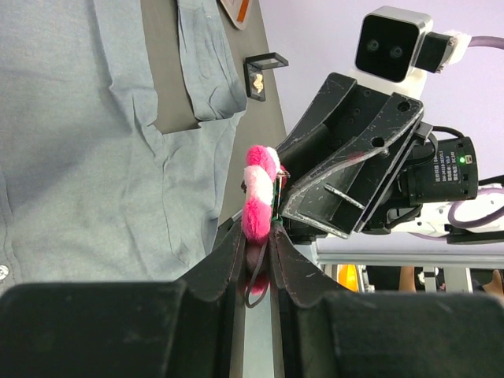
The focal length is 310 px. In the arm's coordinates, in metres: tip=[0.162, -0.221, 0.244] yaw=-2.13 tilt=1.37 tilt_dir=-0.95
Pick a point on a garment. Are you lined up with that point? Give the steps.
Garment: at (109, 198)
Spot straight below the gripper: (23, 246)
Error right in the picture ~ 0.069 m
Error up in the picture ~ 0.055 m
Picture right, in the arm's axes = (cos(yaw), sin(yaw)) = (cos(-2.13), sin(-2.13)) = (-0.531, -0.848)
Picture up, in the arm's axes = (-sin(yaw), cos(yaw)) = (0.848, -0.531)
Move = error right * picture right + error up * picture up = 0.069 * (-0.531, -0.848) + 0.055 * (0.848, -0.531) = (0.010, -0.088) m
Goal = tip + move = (0.162, -0.221) + (0.010, -0.088) = (0.172, -0.309) m
Length of the move = sqrt(0.010**2 + (-0.088)**2) = 0.089 m
Lined up (within 0.02 m)? 0.089 >= 0.02, so no
